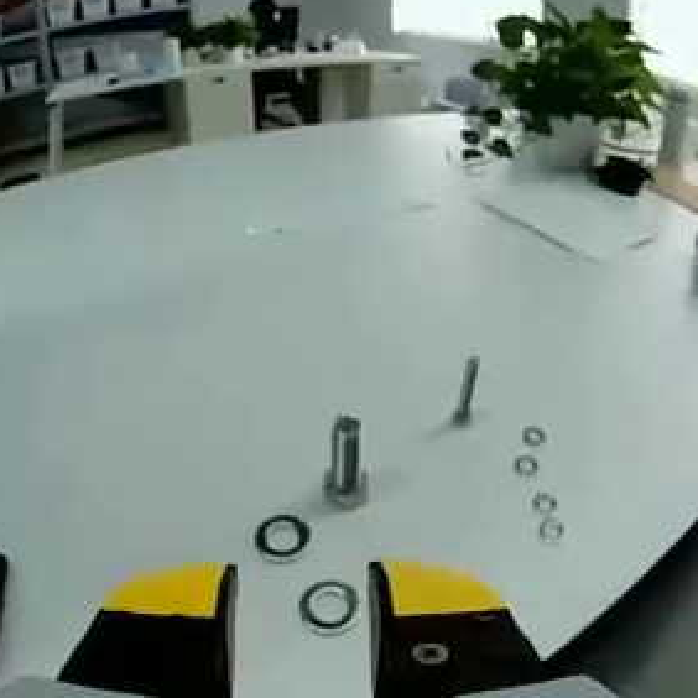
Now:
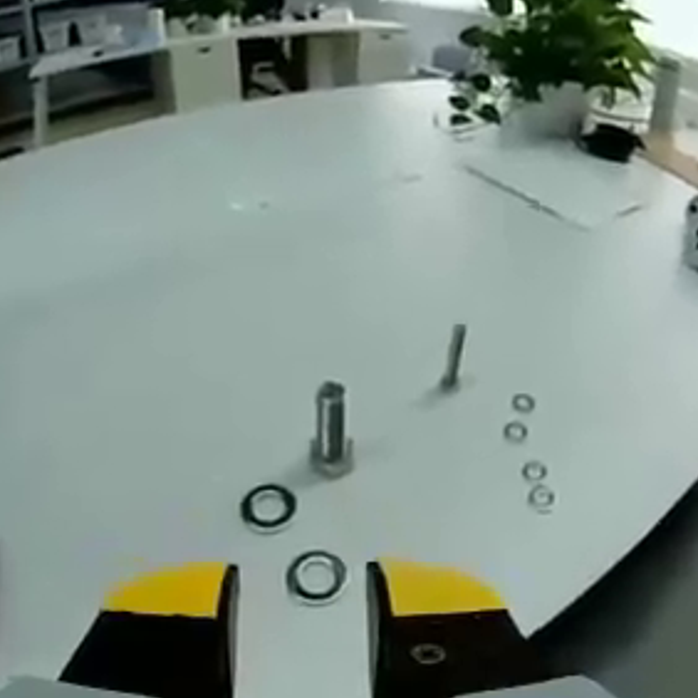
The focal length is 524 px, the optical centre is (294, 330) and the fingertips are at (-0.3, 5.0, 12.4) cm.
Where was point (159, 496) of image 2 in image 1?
[174, 522]
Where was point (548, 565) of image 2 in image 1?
[558, 597]
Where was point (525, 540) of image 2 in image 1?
[536, 571]
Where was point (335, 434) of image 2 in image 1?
[349, 466]
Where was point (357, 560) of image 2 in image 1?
[363, 572]
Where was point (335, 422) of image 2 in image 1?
[350, 455]
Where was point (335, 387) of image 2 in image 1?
[351, 421]
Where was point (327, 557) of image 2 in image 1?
[339, 587]
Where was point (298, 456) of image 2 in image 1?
[312, 487]
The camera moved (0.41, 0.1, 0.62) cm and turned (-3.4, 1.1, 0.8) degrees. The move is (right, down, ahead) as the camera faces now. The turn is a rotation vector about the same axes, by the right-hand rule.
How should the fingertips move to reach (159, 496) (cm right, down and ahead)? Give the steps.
In image 1: (174, 522)
Lens distortion: too large to triangulate
Depth ~ 33.3 cm
Right of the camera ~ -9.1 cm
Down from the camera ~ 11.2 cm
Offset = (right, down, depth) - fingertips = (-9.1, 11.2, 33.3) - (-0.3, 5.0, 12.4) = (-8.8, 6.2, 20.9) cm
Between the fingers? no
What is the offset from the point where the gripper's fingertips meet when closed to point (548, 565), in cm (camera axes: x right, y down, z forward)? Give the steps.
In image 1: (558, 597)
Lens distortion: too large to triangulate
Depth ~ 27.3 cm
Right of the camera ~ 15.7 cm
Down from the camera ~ 14.5 cm
Offset = (right, down, depth) - fingertips = (15.7, 14.5, 27.3) - (-0.3, 5.0, 12.4) = (16.0, 9.5, 14.9) cm
Between the fingers? no
